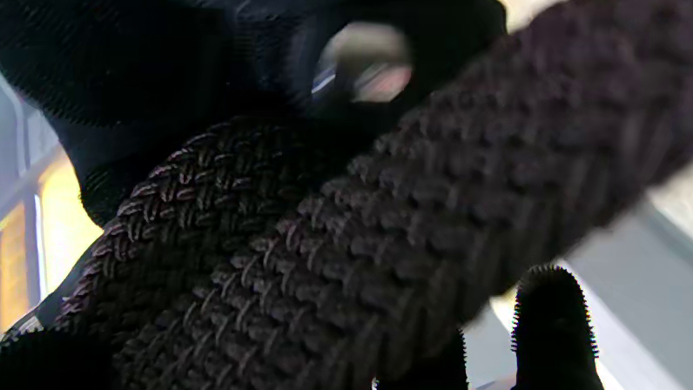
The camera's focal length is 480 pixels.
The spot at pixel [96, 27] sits 9.5 cm from the camera.
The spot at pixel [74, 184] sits 73.1 cm from the camera.
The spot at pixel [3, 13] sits 9.3 cm from the camera.
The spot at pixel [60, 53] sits 9.6 cm from the camera.
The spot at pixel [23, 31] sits 9.4 cm from the camera.
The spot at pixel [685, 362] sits 34.9 cm from the camera.
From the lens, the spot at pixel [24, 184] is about 80.0 cm away.
